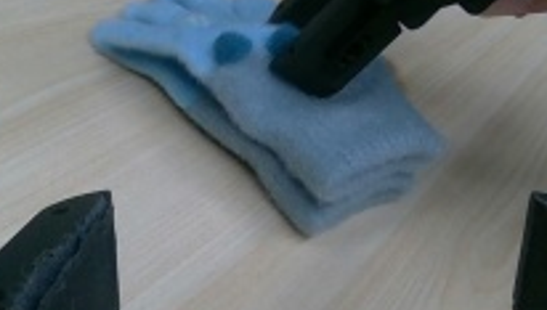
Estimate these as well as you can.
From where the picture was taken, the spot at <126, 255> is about 169 mm away.
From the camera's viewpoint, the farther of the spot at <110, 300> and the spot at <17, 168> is the spot at <17, 168>.
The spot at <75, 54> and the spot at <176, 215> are 83 mm apart.
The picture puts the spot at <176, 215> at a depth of 184 mm.
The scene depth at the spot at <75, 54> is 223 mm.
